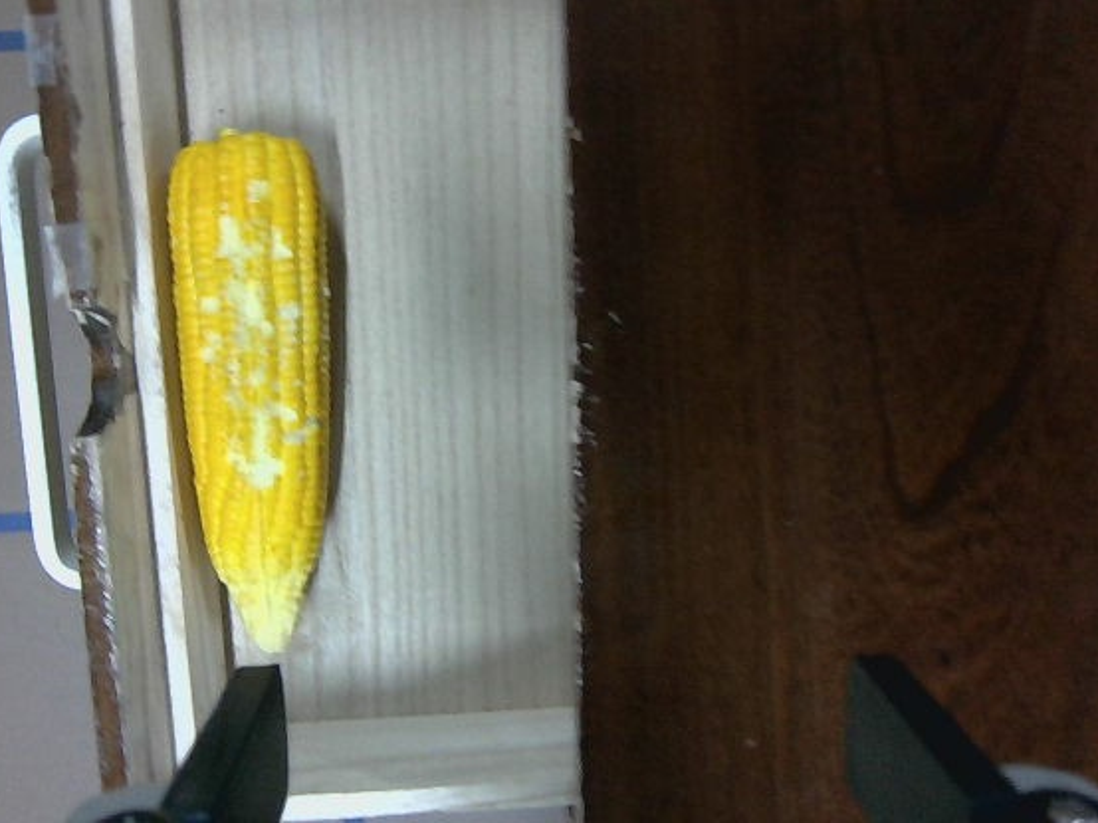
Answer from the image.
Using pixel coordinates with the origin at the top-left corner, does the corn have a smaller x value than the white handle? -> No.
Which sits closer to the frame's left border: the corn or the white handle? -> The white handle.
